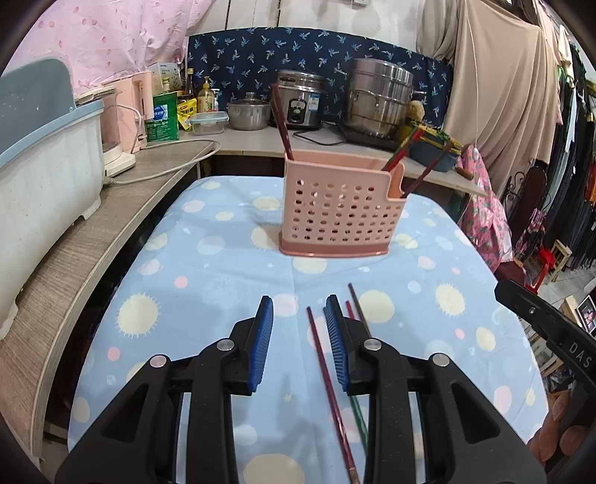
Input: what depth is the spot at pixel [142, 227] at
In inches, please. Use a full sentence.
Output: The camera is separated from the spot at pixel [142, 227] by 14.1 inches.
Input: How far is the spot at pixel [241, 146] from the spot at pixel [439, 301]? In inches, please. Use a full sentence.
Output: The 3D distance between the spot at pixel [241, 146] and the spot at pixel [439, 301] comes to 26.1 inches.
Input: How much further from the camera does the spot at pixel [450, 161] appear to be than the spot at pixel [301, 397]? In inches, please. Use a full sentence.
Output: How much farther the spot at pixel [450, 161] is than the spot at pixel [301, 397] from the camera: 21.1 inches.
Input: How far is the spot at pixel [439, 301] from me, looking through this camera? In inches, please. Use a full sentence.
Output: The camera sees the spot at pixel [439, 301] at a depth of 11.7 inches.
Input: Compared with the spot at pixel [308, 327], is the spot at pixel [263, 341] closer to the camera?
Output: Yep.
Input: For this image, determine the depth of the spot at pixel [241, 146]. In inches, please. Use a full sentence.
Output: In this image, the depth of the spot at pixel [241, 146] is roughly 25.8 inches.
